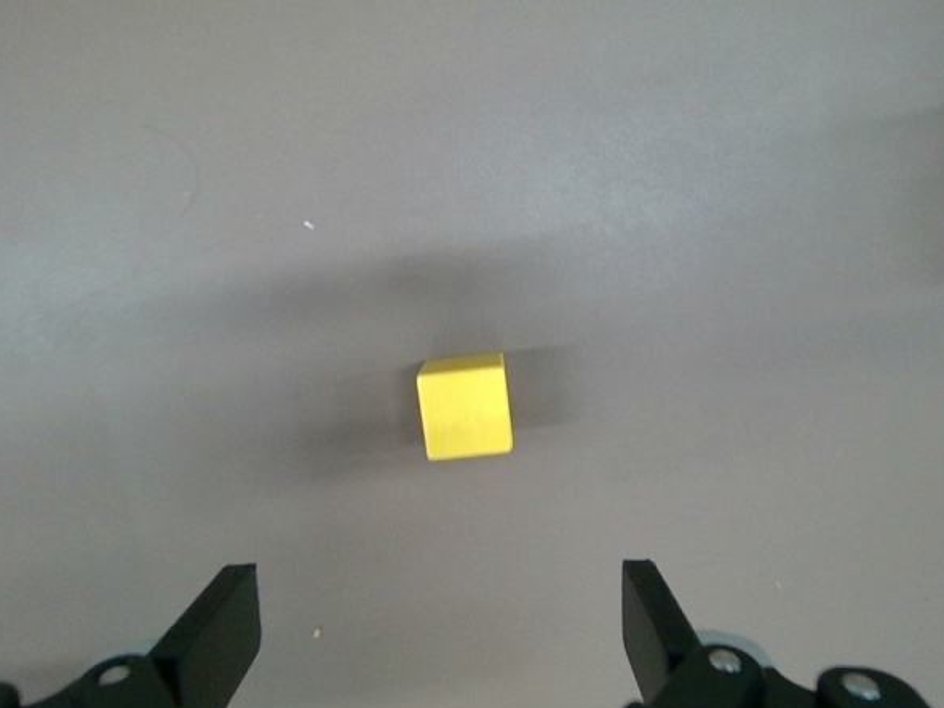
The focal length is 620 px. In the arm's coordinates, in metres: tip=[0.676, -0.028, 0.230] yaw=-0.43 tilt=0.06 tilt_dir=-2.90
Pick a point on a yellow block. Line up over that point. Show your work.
Yellow block: at (462, 392)
Where the gripper would land: (474, 403)
Gap right in the image ≈ -0.006 m
Gap up in the image ≈ 0.007 m
Image right, in the arm's axes = (cos(yaw), sin(yaw)) = (cos(-0.43), sin(-0.43)) = (0.909, -0.417)
Image up, in the arm's axes = (-sin(yaw), cos(yaw)) = (0.417, 0.909)
Move = gap right × image right + gap up × image up = -0.006 × (0.909, -0.417) + 0.007 × (0.417, 0.909) = (-0.003, 0.009) m
Target = tip + move = (0.676, -0.028) + (-0.003, 0.009) = (0.673, -0.019) m
Distance to move = √((-0.003)² + 0.009²) = 0.009 m
Lined up before moving (within 0.02 m)? 0.009 < 0.02, so yes
